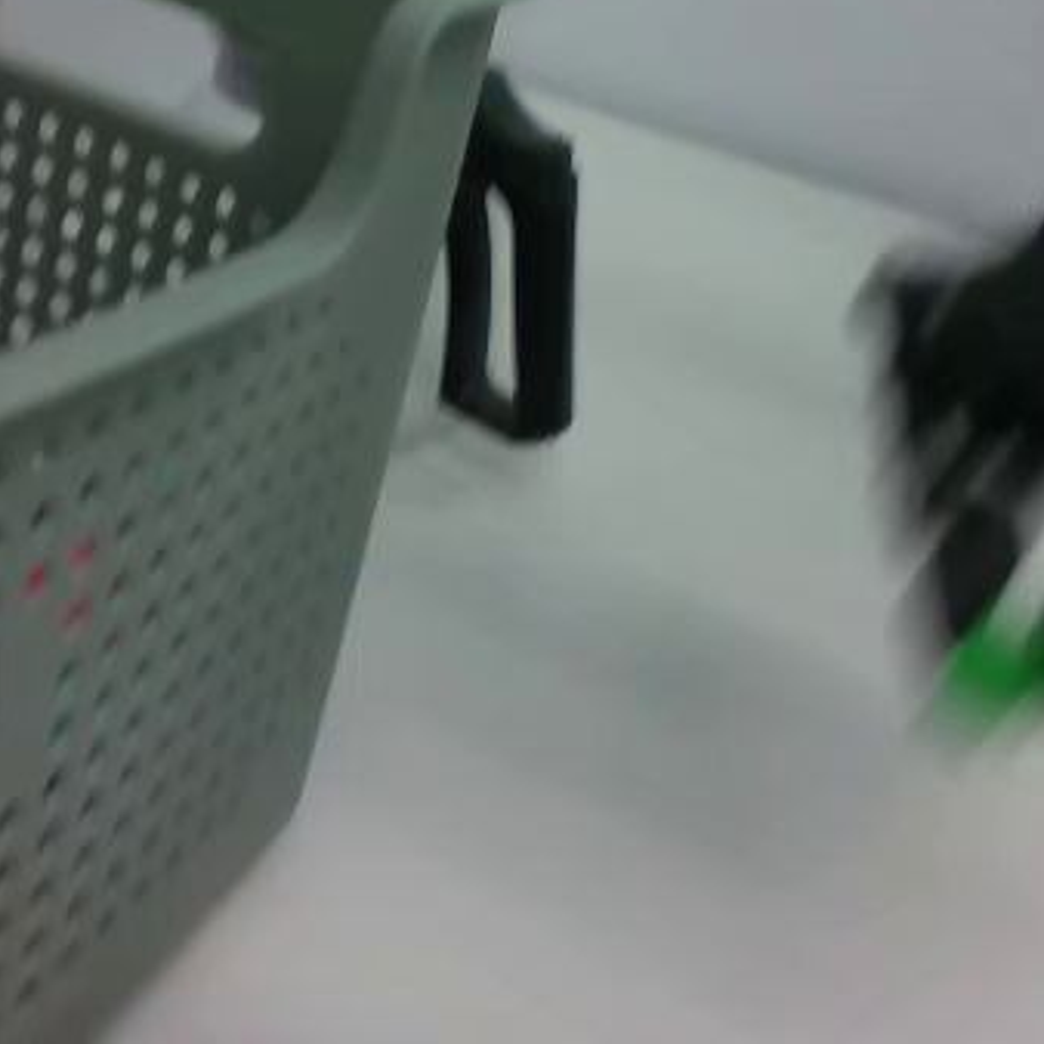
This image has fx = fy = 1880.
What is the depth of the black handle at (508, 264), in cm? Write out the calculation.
Real size: about 10.0 cm
Edges: (505, 436), (512, 90)
Apparent size = sqrt((512 - 505)^2 + (436 - 90)^2) = 346 px
Distance = focal length * real size / apparent size = 1880 * 10.0 / 346 = 54.3 cm
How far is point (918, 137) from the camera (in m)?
0.889
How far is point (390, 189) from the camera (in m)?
0.295
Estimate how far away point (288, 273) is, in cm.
27.2
